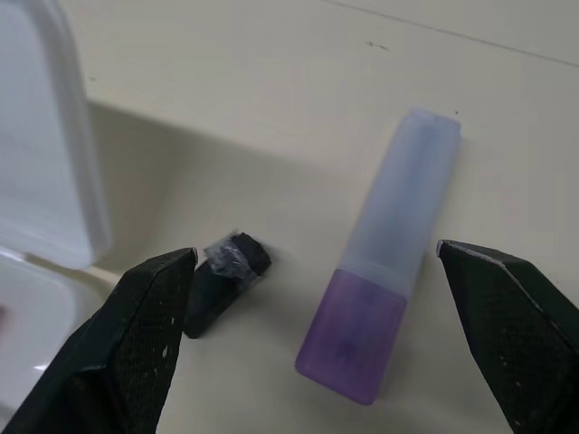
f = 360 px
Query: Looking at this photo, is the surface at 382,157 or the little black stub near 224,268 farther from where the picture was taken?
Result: The surface at 382,157
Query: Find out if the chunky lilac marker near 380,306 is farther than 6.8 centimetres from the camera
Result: Yes
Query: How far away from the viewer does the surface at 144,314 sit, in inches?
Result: Around 3 inches
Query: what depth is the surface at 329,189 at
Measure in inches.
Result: Around 6 inches
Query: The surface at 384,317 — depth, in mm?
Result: Around 116 millimetres
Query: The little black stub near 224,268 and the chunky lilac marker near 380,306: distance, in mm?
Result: Around 54 millimetres
